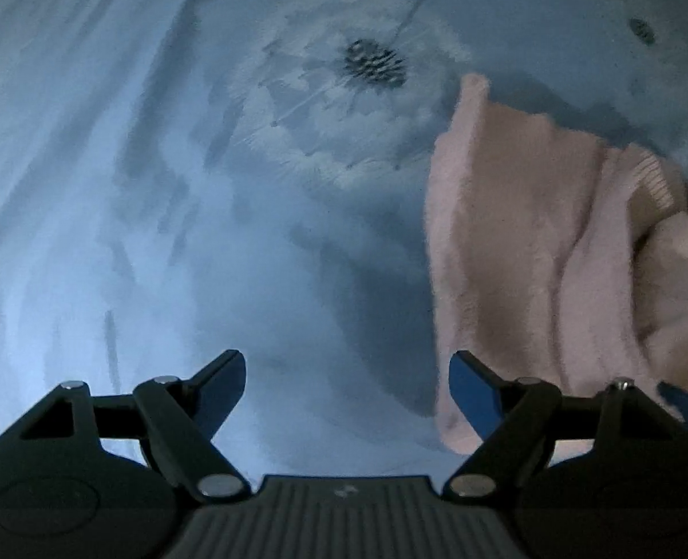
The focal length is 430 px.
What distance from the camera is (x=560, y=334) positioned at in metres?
0.257

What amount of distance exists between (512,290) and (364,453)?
0.137m

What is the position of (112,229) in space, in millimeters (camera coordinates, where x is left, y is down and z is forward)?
(151, -32, 253)

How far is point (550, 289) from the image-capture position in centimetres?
26.5

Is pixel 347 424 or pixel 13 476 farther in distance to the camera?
pixel 347 424

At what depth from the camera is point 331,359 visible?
0.258 m

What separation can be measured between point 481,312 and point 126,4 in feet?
1.186

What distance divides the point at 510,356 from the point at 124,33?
366mm

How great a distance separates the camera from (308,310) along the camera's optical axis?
26.0 cm

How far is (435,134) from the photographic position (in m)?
0.289

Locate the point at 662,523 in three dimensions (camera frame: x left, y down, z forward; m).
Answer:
(-0.048, 0.038, 0.045)

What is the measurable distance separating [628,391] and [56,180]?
33.2 centimetres

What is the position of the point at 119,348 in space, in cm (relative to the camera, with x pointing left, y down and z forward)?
(13.9, 4.3, 24.2)

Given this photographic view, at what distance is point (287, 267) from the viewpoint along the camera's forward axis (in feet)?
0.860

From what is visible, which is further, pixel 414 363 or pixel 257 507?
pixel 414 363

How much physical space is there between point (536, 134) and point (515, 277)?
11.8cm

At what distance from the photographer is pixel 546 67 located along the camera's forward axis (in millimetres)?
315

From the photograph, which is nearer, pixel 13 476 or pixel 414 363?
pixel 13 476

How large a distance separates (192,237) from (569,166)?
27.8cm

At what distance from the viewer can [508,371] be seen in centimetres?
24.6

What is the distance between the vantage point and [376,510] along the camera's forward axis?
5.8 centimetres
